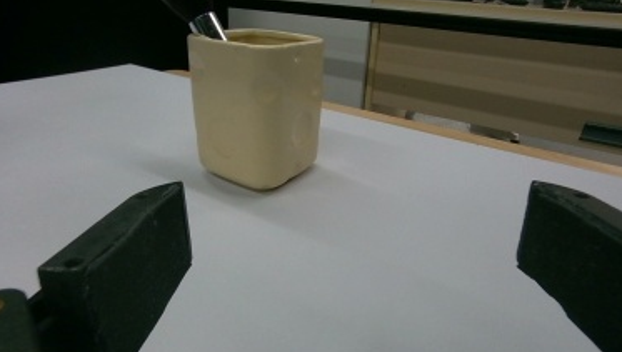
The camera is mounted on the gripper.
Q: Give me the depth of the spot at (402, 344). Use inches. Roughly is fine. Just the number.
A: 6
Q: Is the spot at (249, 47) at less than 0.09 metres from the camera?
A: No
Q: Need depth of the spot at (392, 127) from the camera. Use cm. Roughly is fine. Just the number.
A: 43
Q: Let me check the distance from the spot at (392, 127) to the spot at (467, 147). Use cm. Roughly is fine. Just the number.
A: 9
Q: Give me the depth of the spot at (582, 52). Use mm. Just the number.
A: 1085
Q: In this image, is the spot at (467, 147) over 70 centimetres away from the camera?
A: No
